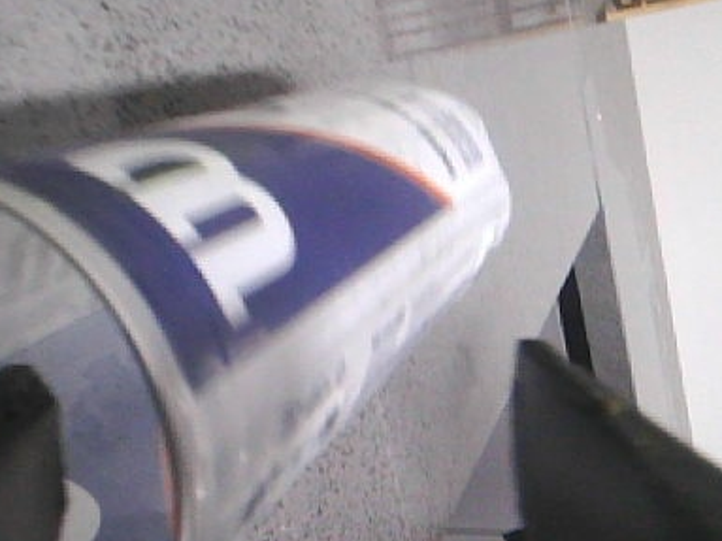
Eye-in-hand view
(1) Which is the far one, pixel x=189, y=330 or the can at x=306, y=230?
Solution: the can at x=306, y=230
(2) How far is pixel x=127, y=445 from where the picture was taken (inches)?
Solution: 6.4in
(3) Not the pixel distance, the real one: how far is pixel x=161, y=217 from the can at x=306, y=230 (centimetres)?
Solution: 3.3cm
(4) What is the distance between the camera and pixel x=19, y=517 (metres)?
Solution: 0.098m
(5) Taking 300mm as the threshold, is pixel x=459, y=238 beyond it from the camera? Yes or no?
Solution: no
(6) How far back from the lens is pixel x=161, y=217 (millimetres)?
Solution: 130mm
